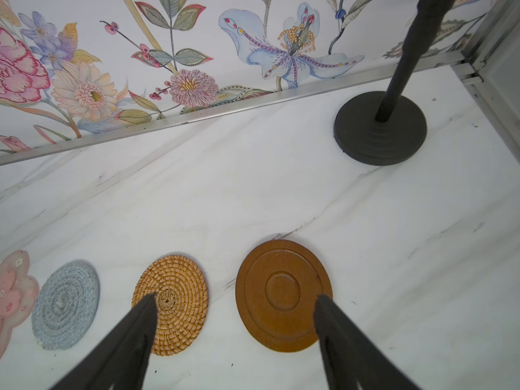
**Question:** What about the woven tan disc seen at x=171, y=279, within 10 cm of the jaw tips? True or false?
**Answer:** False.

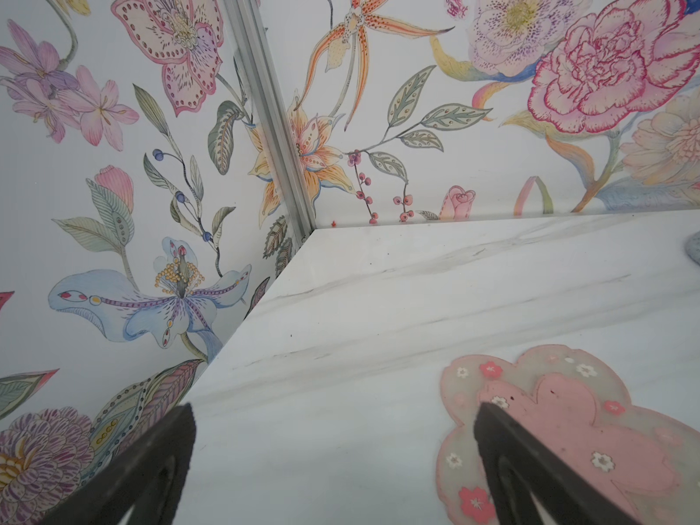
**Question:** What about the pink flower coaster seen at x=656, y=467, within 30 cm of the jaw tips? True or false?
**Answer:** True.

